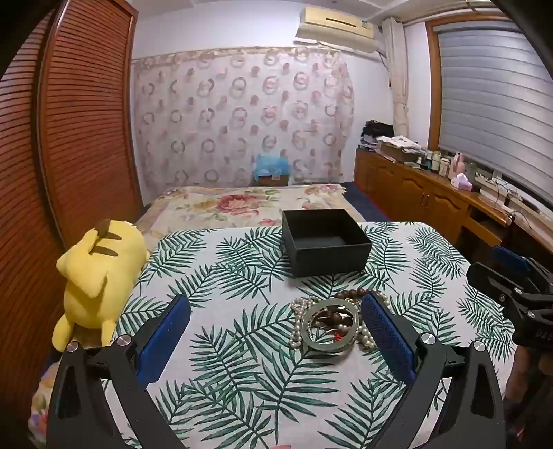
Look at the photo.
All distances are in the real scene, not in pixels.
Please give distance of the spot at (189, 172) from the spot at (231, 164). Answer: 0.452 m
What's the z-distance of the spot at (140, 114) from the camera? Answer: 1.588 m
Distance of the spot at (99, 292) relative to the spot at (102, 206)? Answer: 0.631 m
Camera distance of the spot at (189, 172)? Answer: 2.028 m
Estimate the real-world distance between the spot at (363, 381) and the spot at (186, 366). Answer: 0.201 m
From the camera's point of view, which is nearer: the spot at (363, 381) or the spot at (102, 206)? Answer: the spot at (363, 381)
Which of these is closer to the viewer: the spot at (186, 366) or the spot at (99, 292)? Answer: the spot at (186, 366)
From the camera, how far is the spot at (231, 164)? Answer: 2.074 m
